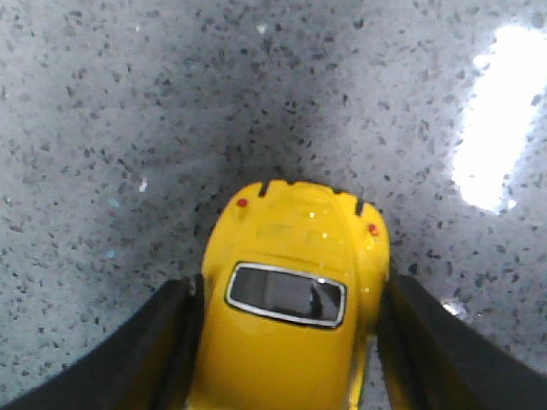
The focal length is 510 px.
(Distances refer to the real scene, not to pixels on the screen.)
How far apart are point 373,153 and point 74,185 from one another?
3.36 inches

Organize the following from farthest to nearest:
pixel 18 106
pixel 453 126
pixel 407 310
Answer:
pixel 18 106 > pixel 453 126 > pixel 407 310

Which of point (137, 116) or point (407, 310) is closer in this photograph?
point (407, 310)

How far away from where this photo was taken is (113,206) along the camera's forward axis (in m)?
0.149

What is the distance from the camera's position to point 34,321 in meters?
0.163

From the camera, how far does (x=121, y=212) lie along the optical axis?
0.149m

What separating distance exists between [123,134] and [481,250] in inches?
4.00

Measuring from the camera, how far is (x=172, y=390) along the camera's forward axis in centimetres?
10.0

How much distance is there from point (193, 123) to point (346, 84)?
0.042 m

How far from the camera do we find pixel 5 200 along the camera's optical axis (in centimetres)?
15.5

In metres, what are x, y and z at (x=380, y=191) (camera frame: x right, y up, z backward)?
(0.028, 0.004, -0.135)

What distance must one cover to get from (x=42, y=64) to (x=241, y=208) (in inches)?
2.82

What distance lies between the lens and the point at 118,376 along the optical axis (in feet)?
0.257

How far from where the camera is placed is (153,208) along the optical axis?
5.80 inches

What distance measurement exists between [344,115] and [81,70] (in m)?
0.073

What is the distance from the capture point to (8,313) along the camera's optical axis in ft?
0.537

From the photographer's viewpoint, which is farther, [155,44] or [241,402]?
[155,44]

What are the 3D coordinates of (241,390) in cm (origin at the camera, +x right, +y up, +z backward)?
(-0.7, -3.8, -10.7)

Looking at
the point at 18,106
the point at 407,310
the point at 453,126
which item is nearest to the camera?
the point at 407,310

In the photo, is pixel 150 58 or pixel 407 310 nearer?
pixel 407 310

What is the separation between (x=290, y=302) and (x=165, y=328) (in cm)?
2.7

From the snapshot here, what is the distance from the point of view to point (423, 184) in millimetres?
132

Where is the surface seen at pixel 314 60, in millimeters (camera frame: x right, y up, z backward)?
(11, 37, -130)
